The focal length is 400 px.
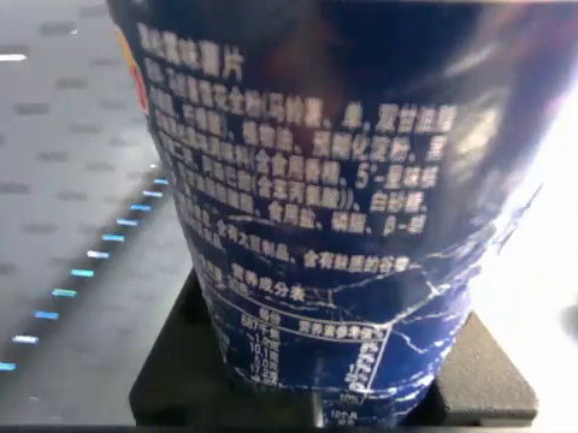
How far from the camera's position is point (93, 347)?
0.226 meters

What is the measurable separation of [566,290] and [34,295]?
0.346 metres

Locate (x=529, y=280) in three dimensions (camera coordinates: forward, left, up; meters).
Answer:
(0.294, -0.179, -0.048)

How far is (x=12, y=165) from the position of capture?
0.180 metres

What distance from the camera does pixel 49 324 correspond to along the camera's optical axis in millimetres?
204

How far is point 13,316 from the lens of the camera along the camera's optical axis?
187 millimetres

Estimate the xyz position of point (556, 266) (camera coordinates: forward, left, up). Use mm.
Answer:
(307, -208, -39)

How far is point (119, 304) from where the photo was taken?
0.244 metres

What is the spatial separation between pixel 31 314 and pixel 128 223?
0.081 metres

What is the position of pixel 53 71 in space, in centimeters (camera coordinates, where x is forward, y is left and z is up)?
(19.2, 11.7, 7.2)

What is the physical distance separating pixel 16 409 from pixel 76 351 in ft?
0.123

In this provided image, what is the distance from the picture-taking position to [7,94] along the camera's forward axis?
172mm

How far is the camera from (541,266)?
0.306 metres

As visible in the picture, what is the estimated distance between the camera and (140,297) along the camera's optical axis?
258 millimetres

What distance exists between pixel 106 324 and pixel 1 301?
0.212 ft

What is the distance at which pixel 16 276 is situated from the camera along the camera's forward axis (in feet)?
0.613

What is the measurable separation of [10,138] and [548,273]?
357mm
